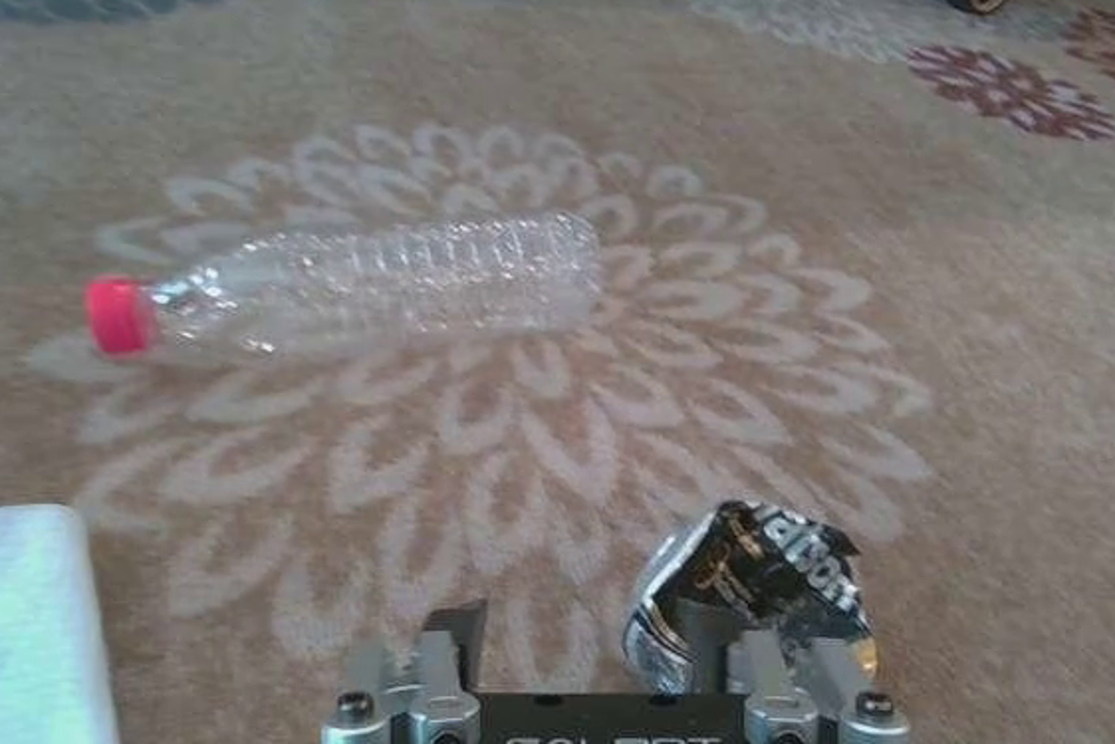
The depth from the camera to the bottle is 36 centimetres.
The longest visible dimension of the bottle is 24 centimetres.
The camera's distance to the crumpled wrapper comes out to 26 centimetres.
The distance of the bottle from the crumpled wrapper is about 22 centimetres.
